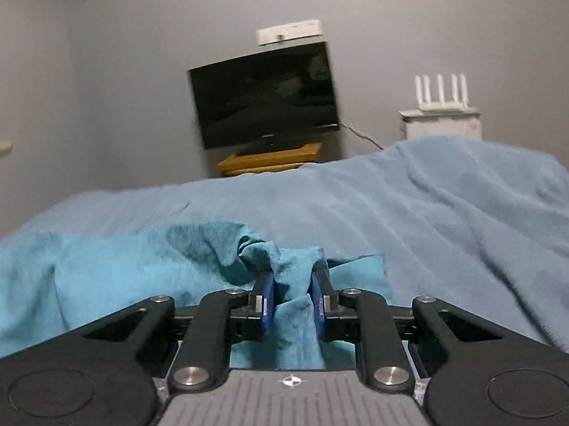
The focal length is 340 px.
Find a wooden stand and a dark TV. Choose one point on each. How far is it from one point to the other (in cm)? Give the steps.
Wooden stand: pixel (285, 159), depth ≈ 175.7 cm
Dark TV: pixel (280, 93), depth ≈ 181.3 cm
Offset in the image plane ≈ 37.3 cm
Depth offset = 181.3 - 175.7 = 5.6 cm
Distance = sqrt(offset in the image plane^2 + depth offset^2) = sqrt(37.3^2 + 5.6^2) = 37.7 cm
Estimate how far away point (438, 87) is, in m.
1.760
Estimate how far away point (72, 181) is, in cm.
228.2
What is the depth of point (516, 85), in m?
1.656
